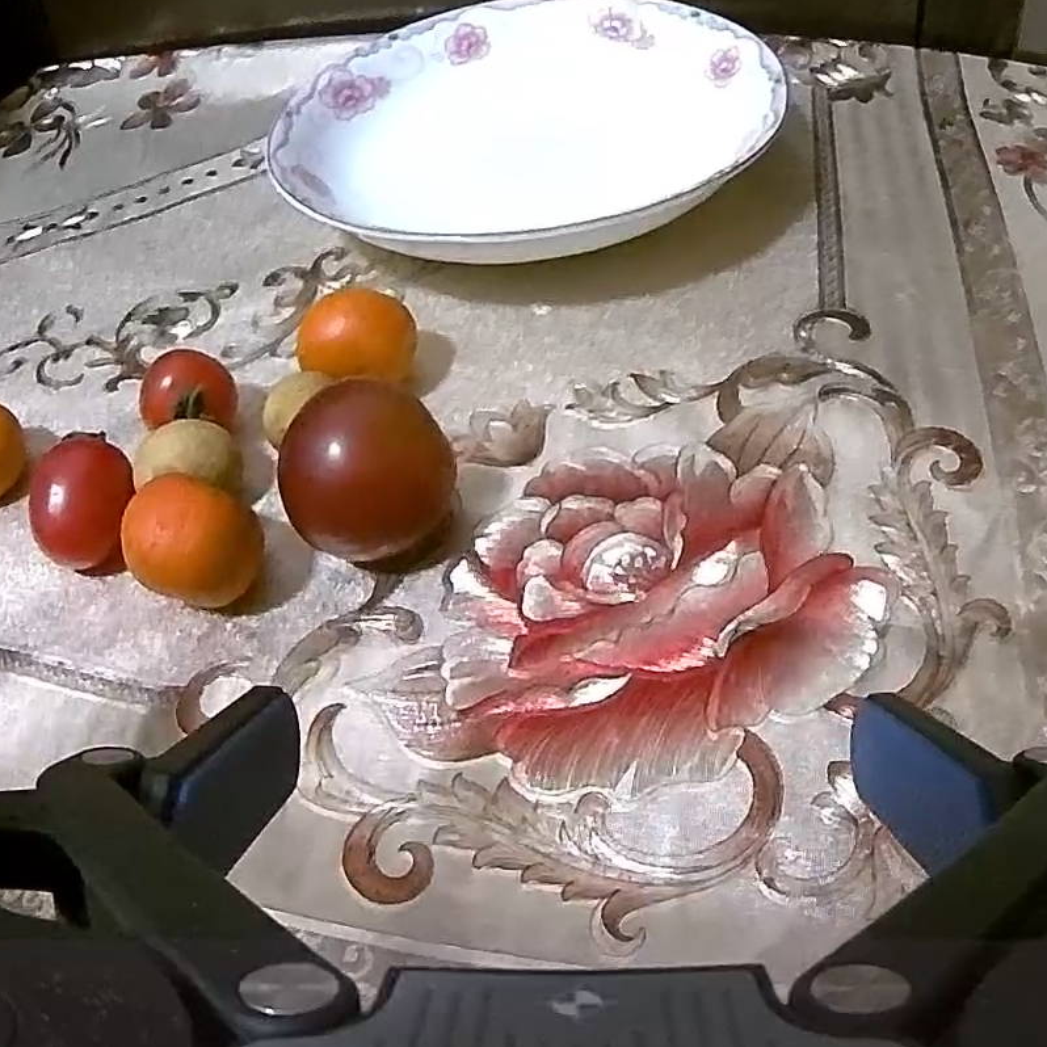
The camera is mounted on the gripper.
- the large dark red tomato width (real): 4.2 cm
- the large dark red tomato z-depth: 20.9 cm
